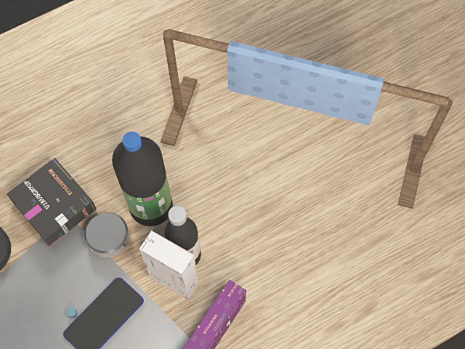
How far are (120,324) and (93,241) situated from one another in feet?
0.555

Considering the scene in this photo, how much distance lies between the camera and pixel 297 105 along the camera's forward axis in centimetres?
149.2

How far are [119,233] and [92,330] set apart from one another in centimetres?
18.9

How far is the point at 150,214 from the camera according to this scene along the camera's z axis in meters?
1.534

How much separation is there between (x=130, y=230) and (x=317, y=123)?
0.448 metres

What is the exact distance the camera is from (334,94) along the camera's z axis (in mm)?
1420

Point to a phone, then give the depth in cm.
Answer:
(104, 315), 151.7 cm

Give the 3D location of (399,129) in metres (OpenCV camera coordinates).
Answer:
(0.348, -0.093, 1.675)

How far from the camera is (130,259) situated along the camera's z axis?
157.1 cm

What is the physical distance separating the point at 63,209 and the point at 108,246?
116mm

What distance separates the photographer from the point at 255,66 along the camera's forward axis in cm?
141.2

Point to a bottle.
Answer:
(142,179)

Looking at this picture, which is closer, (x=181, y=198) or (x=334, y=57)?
(x=181, y=198)

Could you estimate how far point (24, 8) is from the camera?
8.565 ft

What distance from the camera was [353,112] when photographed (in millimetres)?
1455

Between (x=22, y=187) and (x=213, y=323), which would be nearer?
(x=213, y=323)

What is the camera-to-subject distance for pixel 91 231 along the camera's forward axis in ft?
5.101

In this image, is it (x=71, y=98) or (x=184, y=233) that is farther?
(x=71, y=98)

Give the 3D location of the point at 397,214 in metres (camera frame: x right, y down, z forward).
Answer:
(0.330, 0.079, 1.602)
